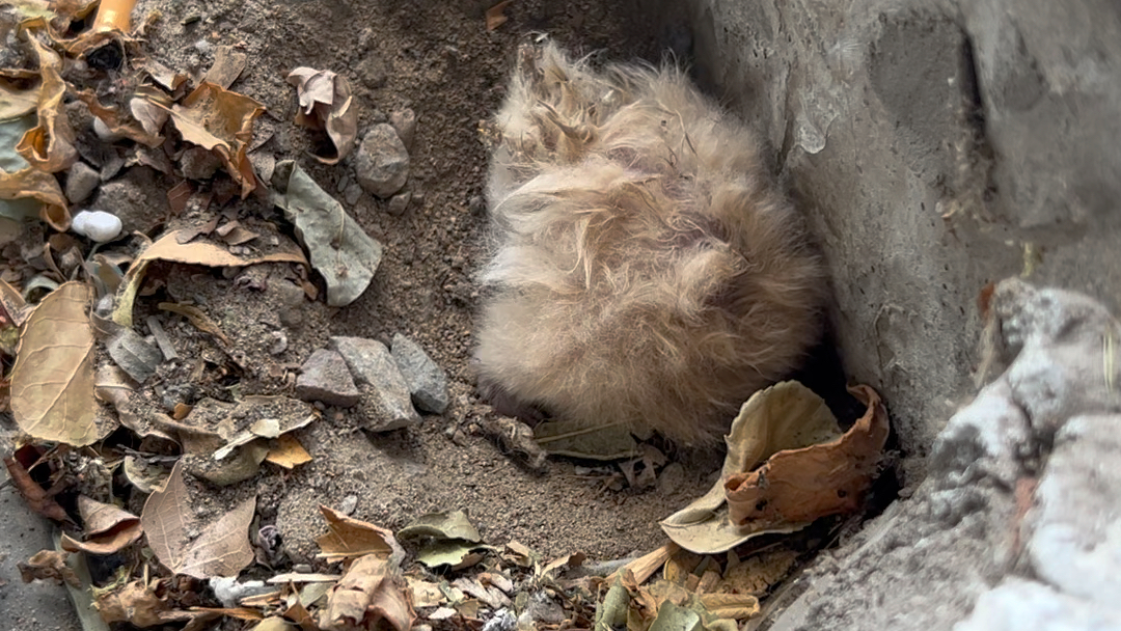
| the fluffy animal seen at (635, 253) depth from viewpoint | 13 in |
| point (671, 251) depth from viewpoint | 13 in |
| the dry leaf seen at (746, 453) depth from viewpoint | 13 in |
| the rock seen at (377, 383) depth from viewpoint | 14 in |
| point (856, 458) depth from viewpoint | 12 in |
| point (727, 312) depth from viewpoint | 13 in |
